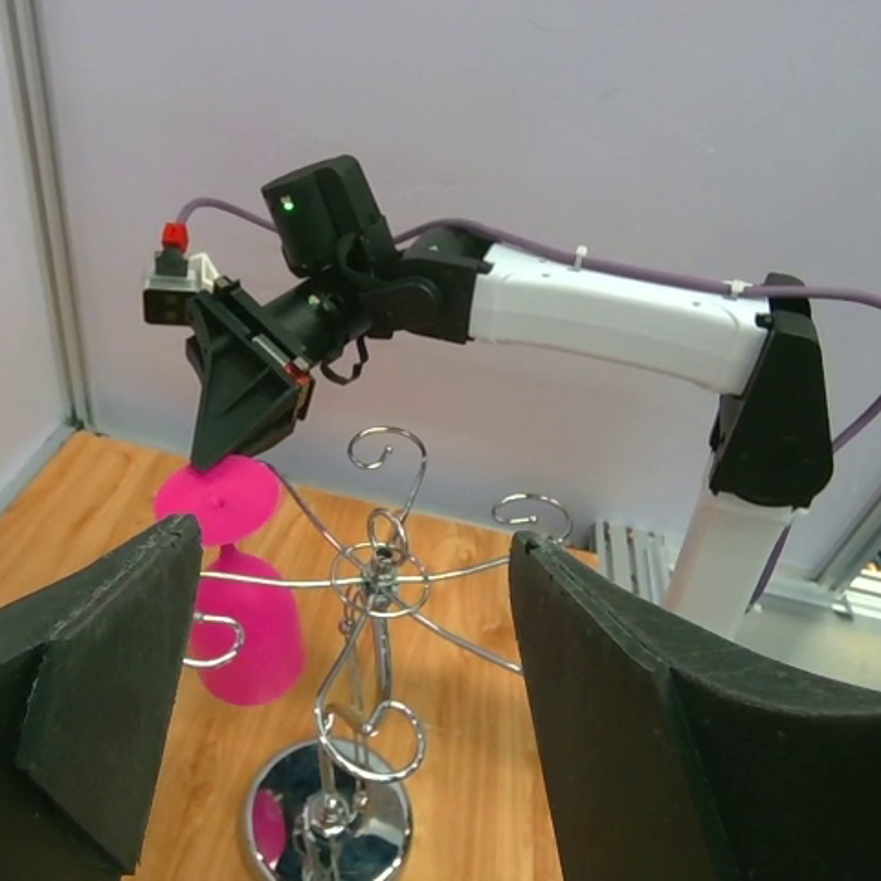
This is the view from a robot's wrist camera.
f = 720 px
Report fingertip-to-thin pink disc at (234, 496) range. Give it in cm. Tell me briefly.
Around 29.2 centimetres to the thin pink disc at (234, 496).
